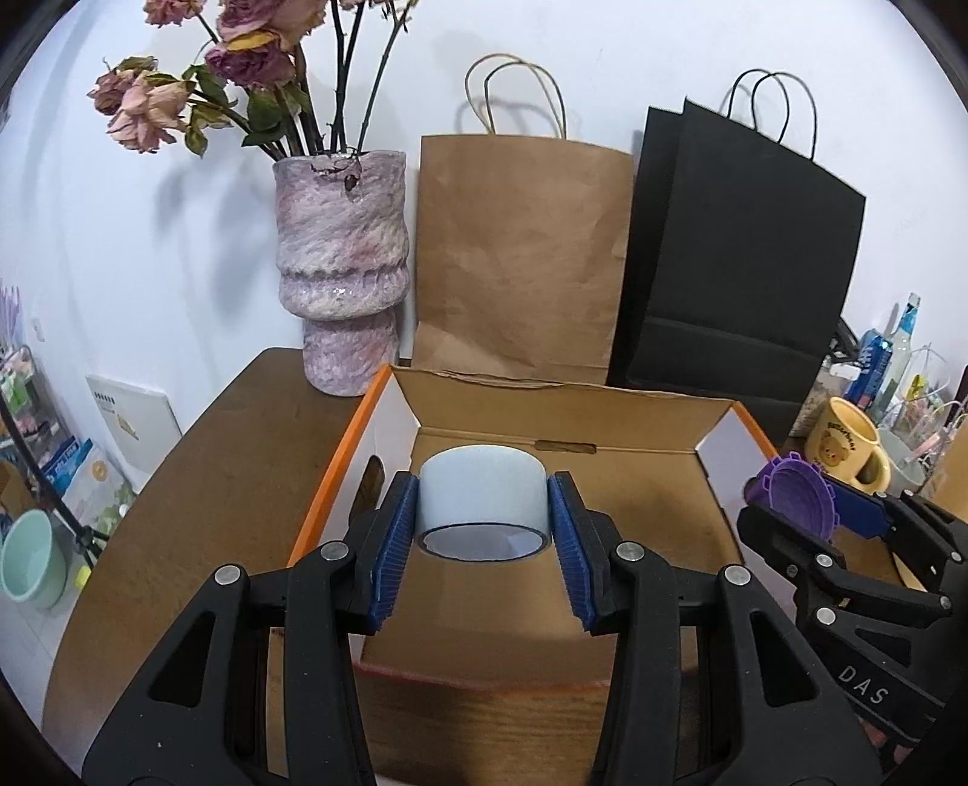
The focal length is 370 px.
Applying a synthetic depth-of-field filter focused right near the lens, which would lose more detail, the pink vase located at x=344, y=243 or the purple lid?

the pink vase

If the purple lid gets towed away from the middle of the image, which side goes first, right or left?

right

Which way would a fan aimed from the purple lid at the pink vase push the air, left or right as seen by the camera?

left

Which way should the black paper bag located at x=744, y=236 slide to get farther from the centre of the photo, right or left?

right

